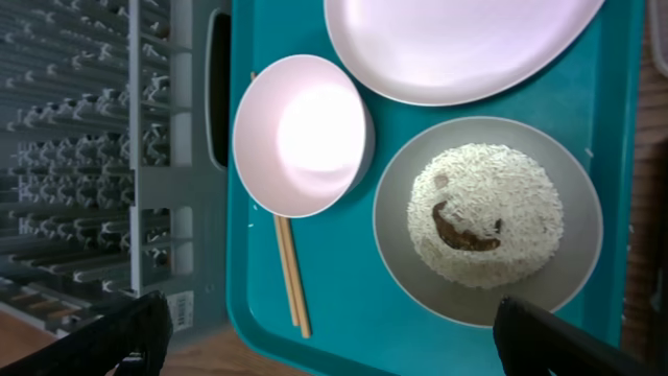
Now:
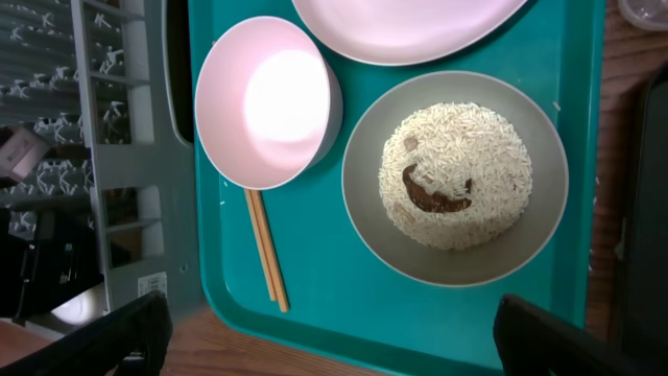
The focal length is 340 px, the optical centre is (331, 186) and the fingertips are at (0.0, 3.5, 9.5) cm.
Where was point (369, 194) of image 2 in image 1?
[398, 227]
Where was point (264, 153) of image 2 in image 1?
[297, 181]
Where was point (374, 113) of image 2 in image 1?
[407, 151]
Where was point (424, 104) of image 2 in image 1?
[455, 144]
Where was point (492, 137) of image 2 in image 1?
[523, 179]
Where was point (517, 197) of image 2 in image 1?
[547, 240]
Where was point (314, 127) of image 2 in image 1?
[348, 160]
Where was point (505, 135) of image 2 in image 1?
[536, 178]
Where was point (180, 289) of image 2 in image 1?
[205, 309]
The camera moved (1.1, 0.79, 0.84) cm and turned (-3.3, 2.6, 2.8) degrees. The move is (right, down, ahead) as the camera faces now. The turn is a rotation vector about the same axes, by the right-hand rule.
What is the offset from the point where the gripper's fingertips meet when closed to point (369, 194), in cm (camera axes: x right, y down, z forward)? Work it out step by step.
Same point in image 1: (398, 227)
Lens distortion: small
Corrected for the turn = (398, 227) rotated by (3.3, -2.6, -2.8) degrees = (383, 204)
Shift in x = 383 - 369 = 14 px
Pixels from centre = 383 - 331 = 52 px
Depth = (focal length * move right - pixels from centre * move ahead) / shift = (340 * 1.1 - 52 * 0.84) / 14 = (374 - 43.68) / 14 = 330.32 / 14 = 23.6 cm
Right of the camera = (x - centre x) * depth / focal length = (369 - 331) * 23.6 / 340 = 2.6 cm
Down from the camera = (y - centre y) * depth / focal length = (194 - 186) * 23.6 / 340 = 0.6 cm
Offset = (right, down, depth) - fingertips = (2.6, 0.6, 23.6) - (0.0, 3.5, 9.5) = (2.6, -2.9, 14.1) cm
Between the fingers? no
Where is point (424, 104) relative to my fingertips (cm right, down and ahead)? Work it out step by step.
Same point in image 1: (455, 144)
Lens distortion: small
Corrected for the turn = (455, 144) rotated by (3.3, -2.6, -2.8) degrees = (436, 119)
Shift in y = 119 - 104 = 15 px
Pixels from centre = 119 - 186 = -67 px
Depth = (focal length * move down - pixels from centre * move ahead) / shift = (340 * 0.79 - (-67) * 0.84) / 15 = (268.6 - (-56.28)) / 15 = 324.88 / 15 = 21.7 cm
Right of the camera = (x - centre x) * depth / focal length = (424 - 331) * 21.7 / 340 = 5.9 cm
Down from the camera = (y - centre y) * depth / focal length = (104 - 186) * 21.7 / 340 = -5.2 cm
Offset = (right, down, depth) - fingertips = (5.9, -5.2, 21.7) - (0.0, 3.5, 9.5) = (5.9, -8.7, 12.2) cm
Between the fingers? no
